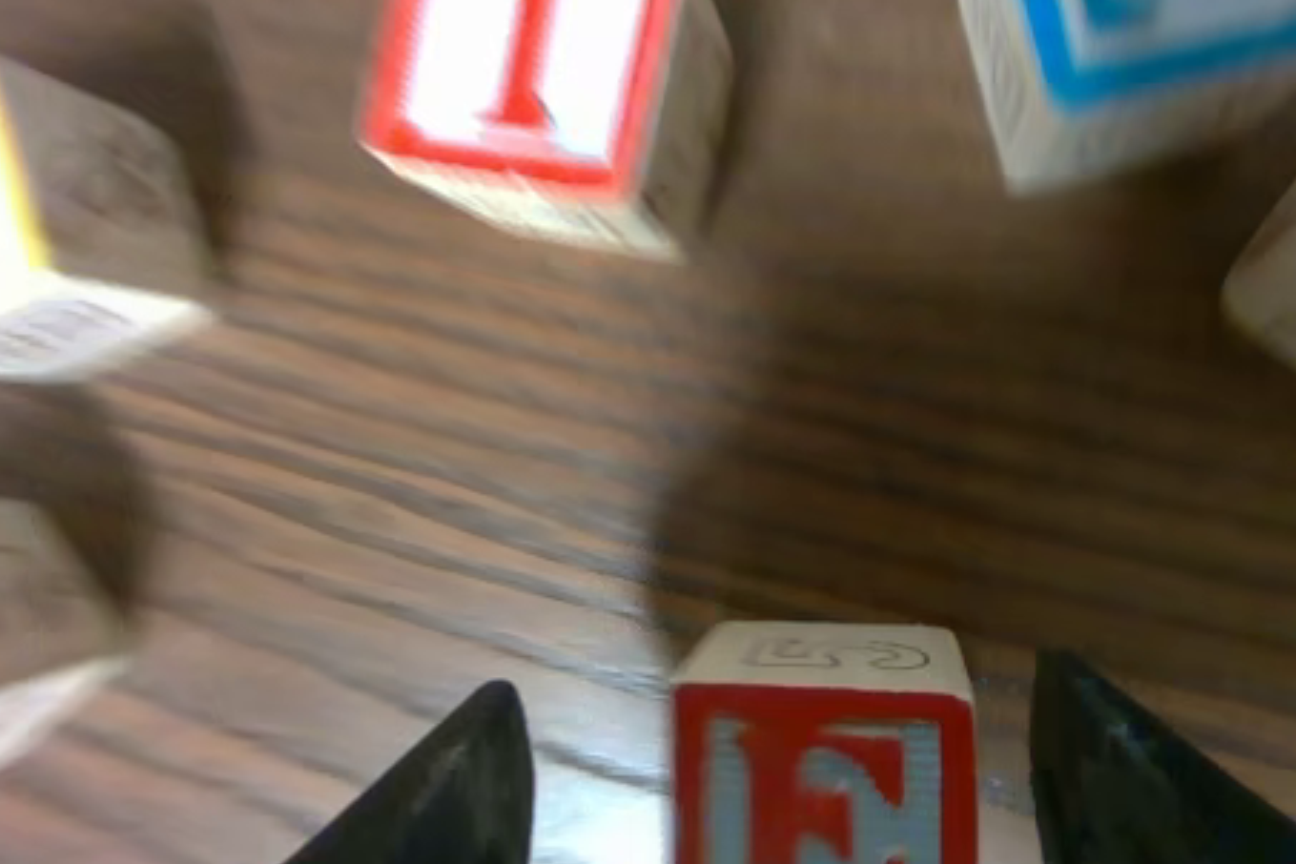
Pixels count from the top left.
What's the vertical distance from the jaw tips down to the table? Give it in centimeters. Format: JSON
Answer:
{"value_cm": 2.6}
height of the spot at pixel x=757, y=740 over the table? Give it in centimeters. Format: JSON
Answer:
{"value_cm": 3.3}
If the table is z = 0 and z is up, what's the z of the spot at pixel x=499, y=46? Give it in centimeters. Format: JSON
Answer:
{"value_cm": 3.0}
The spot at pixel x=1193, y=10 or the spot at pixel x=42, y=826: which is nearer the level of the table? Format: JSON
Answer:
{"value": "spot at pixel x=42, y=826"}
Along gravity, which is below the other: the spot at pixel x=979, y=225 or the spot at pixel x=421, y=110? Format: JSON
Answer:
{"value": "spot at pixel x=979, y=225"}
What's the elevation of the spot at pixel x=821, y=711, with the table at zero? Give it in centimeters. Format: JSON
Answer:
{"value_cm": 3.3}
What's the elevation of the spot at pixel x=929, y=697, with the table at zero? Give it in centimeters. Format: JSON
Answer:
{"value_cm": 3.2}
